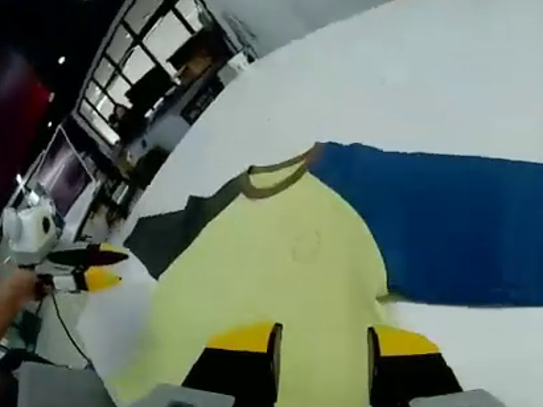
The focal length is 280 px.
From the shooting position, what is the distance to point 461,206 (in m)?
0.173

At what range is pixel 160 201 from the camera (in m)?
0.680

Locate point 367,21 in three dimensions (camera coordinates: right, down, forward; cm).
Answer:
(18.8, -38.3, 47.0)

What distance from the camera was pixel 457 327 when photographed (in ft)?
0.450

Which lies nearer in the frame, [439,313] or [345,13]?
[439,313]

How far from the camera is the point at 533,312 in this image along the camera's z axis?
103 mm

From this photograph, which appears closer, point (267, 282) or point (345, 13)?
point (267, 282)

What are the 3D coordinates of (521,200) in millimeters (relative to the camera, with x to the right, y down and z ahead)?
(174, -1, 138)

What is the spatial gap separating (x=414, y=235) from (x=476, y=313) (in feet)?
0.256

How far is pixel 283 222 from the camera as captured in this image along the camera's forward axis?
30.6 cm

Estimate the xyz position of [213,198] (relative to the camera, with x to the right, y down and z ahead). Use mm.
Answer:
(-97, -7, 458)

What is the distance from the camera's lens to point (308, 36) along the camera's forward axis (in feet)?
2.145

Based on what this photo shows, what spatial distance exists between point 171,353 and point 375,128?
0.380 meters

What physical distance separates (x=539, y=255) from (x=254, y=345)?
0.177 m

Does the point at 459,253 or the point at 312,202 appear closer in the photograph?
the point at 459,253

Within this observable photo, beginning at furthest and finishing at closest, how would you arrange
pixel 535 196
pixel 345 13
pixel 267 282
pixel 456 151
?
pixel 345 13, pixel 267 282, pixel 456 151, pixel 535 196

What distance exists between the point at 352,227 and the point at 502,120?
0.174m

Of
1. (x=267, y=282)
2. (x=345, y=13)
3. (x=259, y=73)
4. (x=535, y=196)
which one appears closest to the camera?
(x=535, y=196)

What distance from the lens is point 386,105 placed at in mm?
296

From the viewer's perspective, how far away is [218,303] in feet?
1.007

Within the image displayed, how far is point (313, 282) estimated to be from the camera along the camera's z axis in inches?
9.27

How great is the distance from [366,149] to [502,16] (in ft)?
1.006

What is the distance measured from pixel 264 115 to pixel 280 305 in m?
0.372
